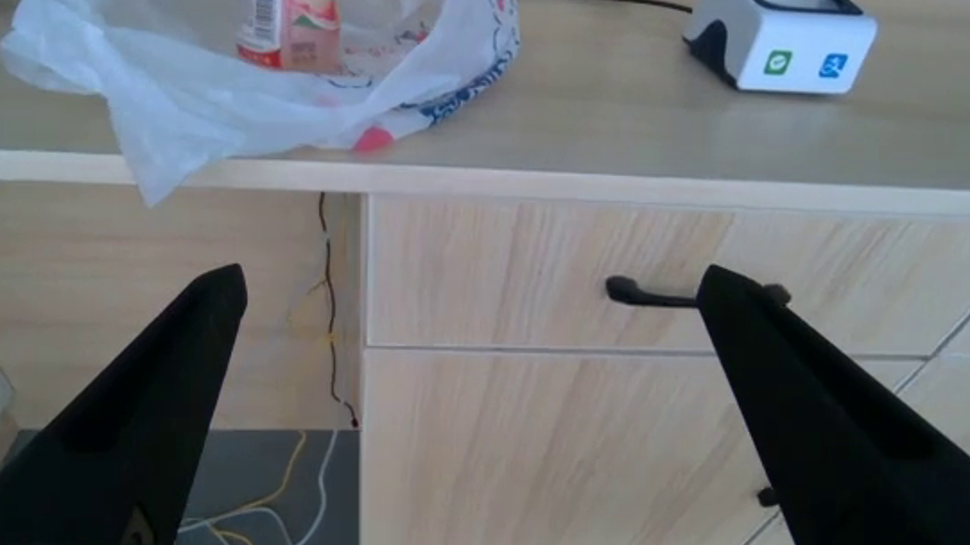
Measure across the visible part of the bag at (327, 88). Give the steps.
True span: about 24.5 cm
Edge pixels: (45, 88), (485, 88)
Span in pixels = 485 - 45 = 440 px
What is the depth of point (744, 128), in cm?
39.1
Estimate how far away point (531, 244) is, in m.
0.356
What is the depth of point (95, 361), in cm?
108.4
